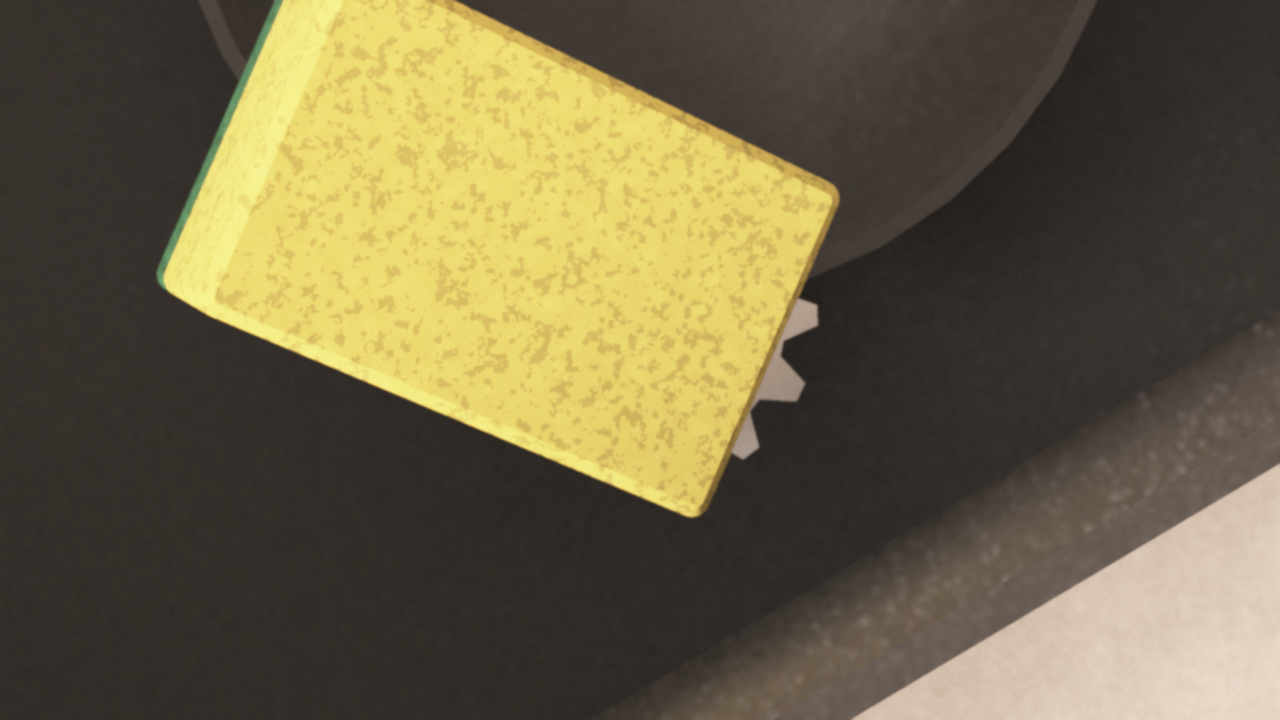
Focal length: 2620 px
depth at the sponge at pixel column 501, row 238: 401 millimeters
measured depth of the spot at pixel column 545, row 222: 403 millimeters
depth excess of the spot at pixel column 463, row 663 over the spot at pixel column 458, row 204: 130 millimeters
